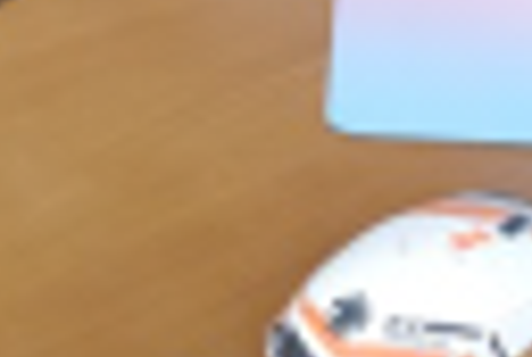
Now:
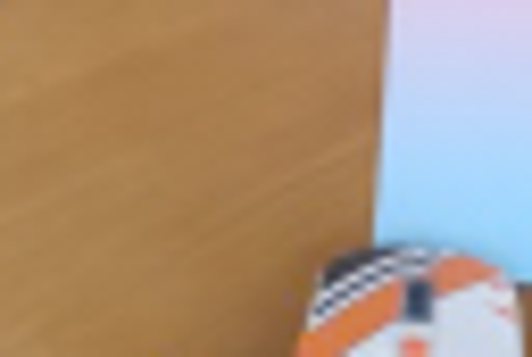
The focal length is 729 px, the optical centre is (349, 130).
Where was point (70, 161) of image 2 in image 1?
[99, 78]
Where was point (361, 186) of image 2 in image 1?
[316, 90]
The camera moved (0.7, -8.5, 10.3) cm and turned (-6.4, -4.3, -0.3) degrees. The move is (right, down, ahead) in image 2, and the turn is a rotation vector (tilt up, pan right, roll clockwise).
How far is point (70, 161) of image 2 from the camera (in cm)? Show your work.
Same point in image 1: (99, 78)
Lens distortion: too large to triangulate
Estimated depth: about 28.4 cm
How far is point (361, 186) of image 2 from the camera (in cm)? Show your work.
Same point in image 1: (316, 90)
Lens distortion: small
With the camera's turn undone = (316, 90) rotated by (6.4, 4.3, 0.3) degrees = (371, 7)
Shift in y = 7 - 186 = -179 px
Pixels from centre = 7 - 130 = -123 px
Depth = (focal length * move down - pixels from centre * move ahead) / shift = (729 * (-8.5) - (-123) * 10.3) / (-179) = (-6196.5 - (-1266.9)) / (-179) = -4929.6 / (-179) = 27.5 cm
